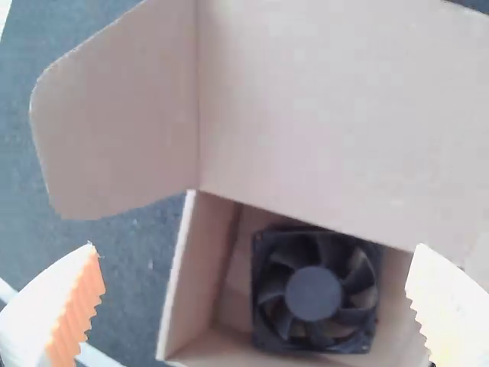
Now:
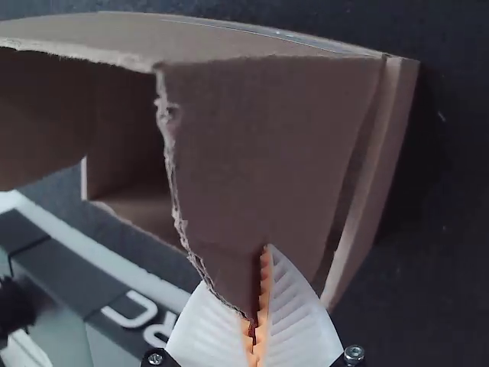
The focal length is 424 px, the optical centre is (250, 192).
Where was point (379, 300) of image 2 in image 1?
out of view
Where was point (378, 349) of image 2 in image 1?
out of view
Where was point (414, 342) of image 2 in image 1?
out of view
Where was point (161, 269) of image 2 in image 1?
out of view
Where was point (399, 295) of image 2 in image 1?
out of view
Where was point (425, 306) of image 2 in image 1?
out of view
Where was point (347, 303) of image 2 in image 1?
out of view
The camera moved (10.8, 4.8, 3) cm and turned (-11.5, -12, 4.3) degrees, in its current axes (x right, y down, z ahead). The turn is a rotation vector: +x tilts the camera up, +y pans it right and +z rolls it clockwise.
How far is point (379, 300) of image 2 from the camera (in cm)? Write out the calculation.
Same point in image 1: out of view, so can't triangulate
Estimated depth ≈ 27.6 cm
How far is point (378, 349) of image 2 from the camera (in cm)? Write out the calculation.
Same point in image 1: out of view, so can't triangulate
Estimated depth ≈ 28.6 cm
